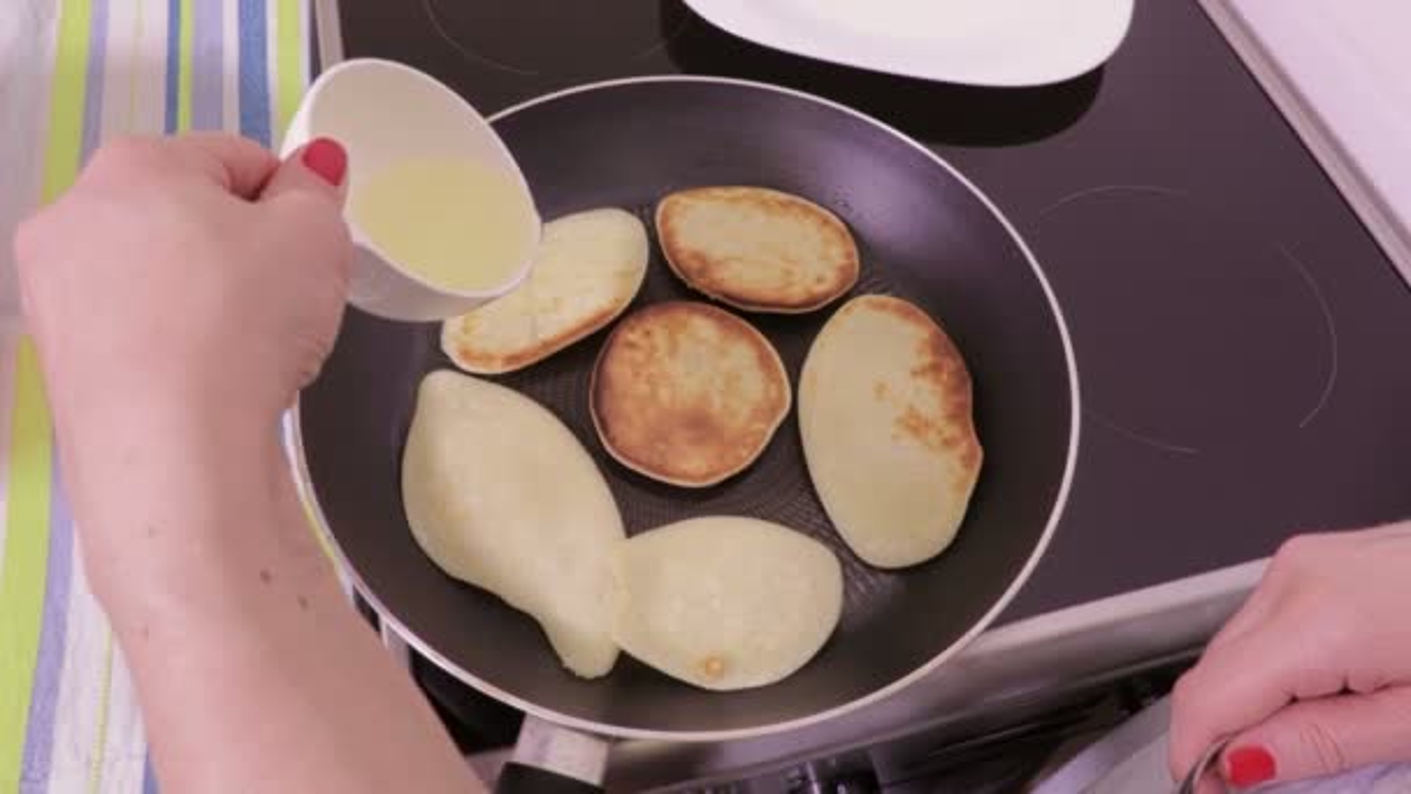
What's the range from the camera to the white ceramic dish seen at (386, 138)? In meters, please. 0.48
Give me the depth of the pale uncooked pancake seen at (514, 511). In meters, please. 0.49
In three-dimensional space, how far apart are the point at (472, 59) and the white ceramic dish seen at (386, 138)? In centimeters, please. 11
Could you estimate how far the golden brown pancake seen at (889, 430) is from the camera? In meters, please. 0.52
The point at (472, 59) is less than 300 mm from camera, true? no
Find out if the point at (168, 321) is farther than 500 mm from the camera no
